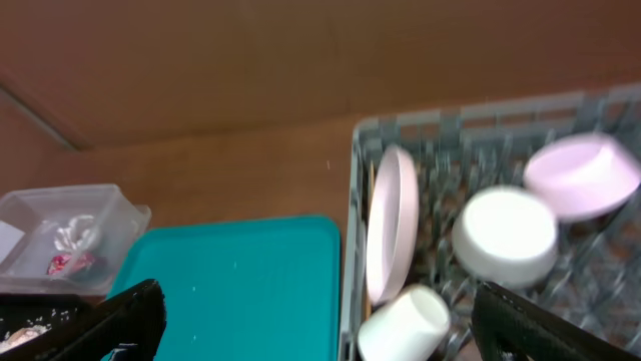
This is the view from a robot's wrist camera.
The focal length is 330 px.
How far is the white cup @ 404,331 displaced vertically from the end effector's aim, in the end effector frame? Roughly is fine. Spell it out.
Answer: Down twenty centimetres.
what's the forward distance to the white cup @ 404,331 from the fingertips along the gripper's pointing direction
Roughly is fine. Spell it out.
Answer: Sixteen centimetres.
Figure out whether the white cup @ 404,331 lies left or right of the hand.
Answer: Right.
